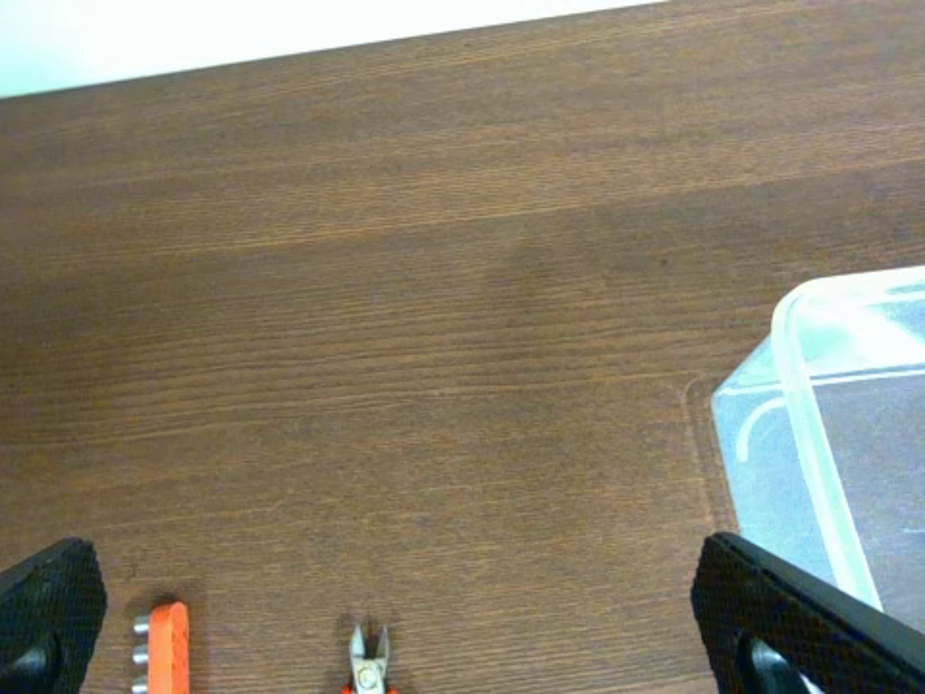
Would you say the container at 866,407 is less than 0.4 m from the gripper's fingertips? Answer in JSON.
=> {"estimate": true}
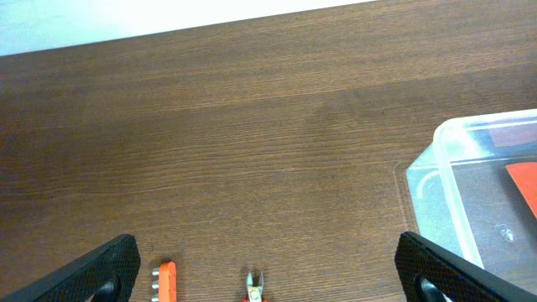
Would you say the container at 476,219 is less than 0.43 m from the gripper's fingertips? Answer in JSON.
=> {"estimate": true}
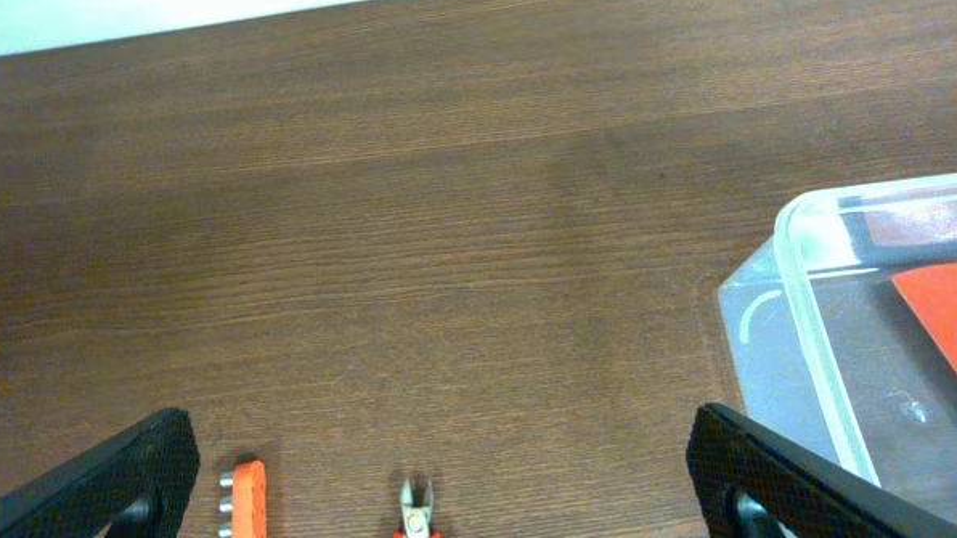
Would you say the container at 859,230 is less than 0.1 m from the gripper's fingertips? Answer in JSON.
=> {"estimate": false}
